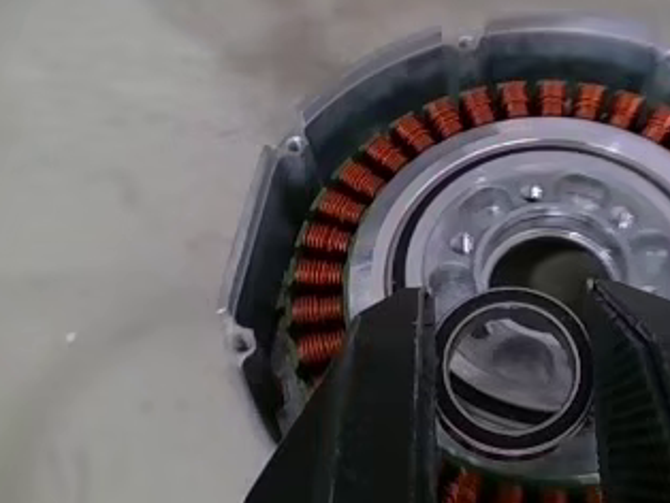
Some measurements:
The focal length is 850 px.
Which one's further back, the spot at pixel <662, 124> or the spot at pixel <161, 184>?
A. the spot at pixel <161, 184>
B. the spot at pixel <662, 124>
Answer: A
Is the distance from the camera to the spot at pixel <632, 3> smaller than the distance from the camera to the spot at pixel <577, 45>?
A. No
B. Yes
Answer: A
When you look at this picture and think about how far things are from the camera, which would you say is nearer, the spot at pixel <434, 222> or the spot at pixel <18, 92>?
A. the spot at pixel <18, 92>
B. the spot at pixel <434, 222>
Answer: B
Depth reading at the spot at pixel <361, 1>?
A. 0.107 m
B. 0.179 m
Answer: B
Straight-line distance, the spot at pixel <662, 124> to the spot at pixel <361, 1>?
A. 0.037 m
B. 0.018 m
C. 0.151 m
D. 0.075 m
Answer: D
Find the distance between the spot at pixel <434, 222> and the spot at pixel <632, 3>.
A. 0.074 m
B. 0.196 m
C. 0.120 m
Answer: A
